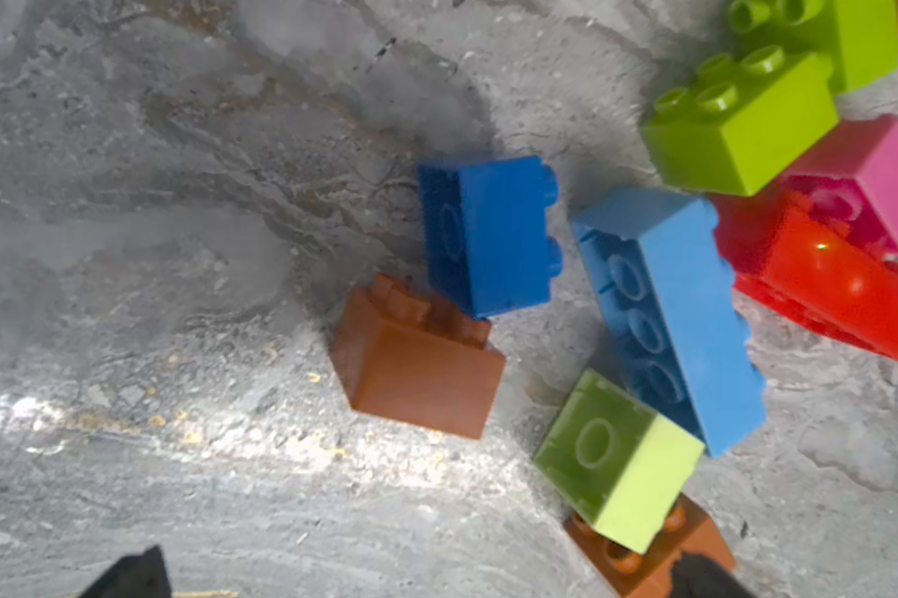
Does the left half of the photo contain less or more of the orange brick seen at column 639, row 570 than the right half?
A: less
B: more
A
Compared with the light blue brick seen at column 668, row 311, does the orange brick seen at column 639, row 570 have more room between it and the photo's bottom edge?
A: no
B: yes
A
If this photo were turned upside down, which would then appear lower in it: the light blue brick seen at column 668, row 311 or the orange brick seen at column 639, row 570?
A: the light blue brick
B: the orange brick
A
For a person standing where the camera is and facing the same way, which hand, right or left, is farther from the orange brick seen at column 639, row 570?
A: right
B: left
B
